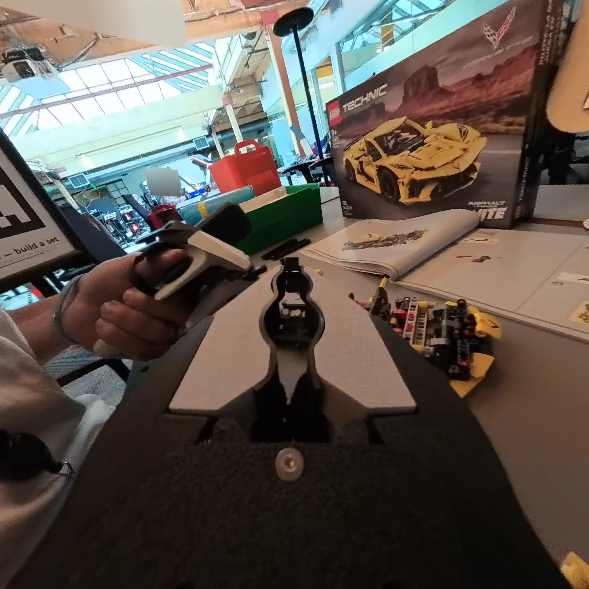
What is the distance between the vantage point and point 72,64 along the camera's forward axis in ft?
11.377

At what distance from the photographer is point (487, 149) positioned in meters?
0.351

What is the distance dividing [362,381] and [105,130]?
7027mm

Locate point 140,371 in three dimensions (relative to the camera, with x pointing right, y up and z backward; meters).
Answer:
(-0.190, -0.094, -0.303)

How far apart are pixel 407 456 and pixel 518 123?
0.446 m

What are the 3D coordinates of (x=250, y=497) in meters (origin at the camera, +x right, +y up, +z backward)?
(-0.008, -0.037, -0.045)

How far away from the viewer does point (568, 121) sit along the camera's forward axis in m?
0.289

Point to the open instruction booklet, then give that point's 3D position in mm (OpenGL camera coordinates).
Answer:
[414, 252], at (170, 60, -349)

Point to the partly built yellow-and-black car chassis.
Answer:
(440, 331)

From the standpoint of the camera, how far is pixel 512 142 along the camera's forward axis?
32.5 centimetres

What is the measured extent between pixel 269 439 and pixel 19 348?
23.3cm

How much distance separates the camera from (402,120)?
0.431m

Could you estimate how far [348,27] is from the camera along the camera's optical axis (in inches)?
167.14

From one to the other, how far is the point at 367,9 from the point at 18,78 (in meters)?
4.918

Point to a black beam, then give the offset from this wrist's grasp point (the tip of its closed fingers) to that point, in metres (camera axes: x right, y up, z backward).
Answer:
(291, 266), offset (-0.001, 0.000, 0.016)

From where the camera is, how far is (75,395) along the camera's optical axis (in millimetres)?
1527

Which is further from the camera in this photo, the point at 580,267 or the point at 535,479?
the point at 580,267

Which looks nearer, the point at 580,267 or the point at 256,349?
the point at 256,349

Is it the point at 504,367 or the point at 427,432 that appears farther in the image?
the point at 504,367

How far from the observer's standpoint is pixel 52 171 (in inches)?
193.02

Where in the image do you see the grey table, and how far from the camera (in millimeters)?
(525, 414), 165 millimeters
